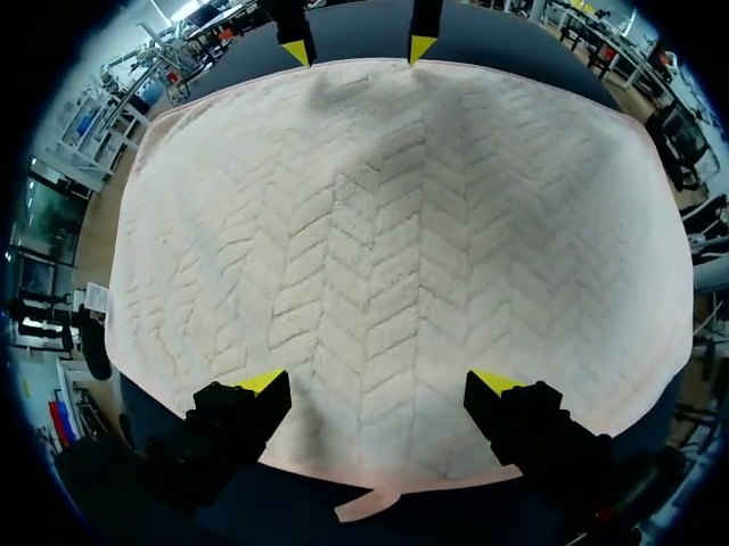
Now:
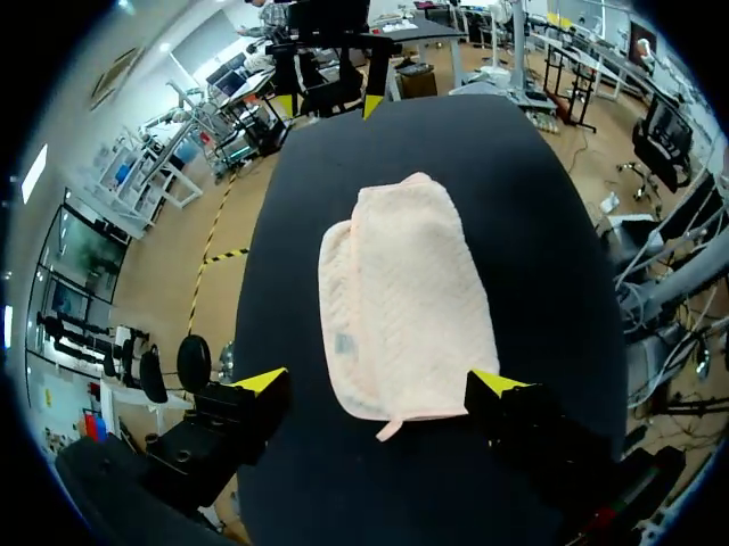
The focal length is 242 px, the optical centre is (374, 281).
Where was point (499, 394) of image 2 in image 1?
on the gripper
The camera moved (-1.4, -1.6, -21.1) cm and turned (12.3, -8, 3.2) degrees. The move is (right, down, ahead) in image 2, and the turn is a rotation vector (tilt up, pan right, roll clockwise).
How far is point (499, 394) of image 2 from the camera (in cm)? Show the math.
Same point in image 1: it moves with the camera, so can't triangulate
Depth by eye ≈ 7.5 cm
